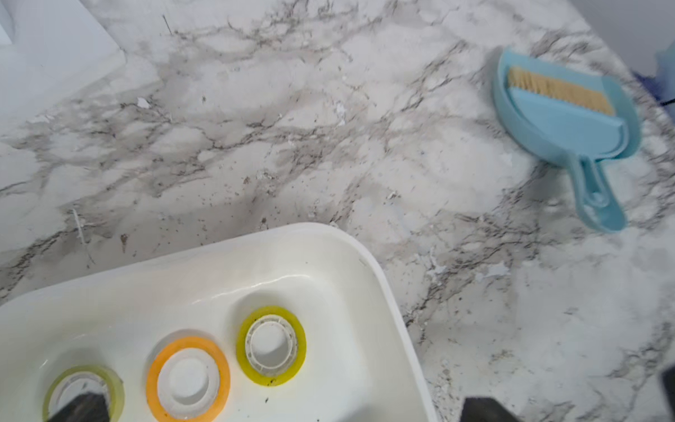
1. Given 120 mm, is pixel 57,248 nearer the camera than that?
No
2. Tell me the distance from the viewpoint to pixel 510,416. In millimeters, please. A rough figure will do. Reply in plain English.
Seen from the camera, pixel 510,416 lies at a depth of 92 mm.
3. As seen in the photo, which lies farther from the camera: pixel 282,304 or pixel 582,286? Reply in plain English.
Comparing how far pixel 282,304 and pixel 582,286 are from the camera, the farther is pixel 582,286.
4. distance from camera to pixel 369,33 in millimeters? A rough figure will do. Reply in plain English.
From the viewpoint of this photo, pixel 369,33 is 387 mm away.
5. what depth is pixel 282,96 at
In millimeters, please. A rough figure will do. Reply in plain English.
From the viewpoint of this photo, pixel 282,96 is 335 mm away.
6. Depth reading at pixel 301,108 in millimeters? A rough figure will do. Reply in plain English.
The scene depth at pixel 301,108 is 336 mm.
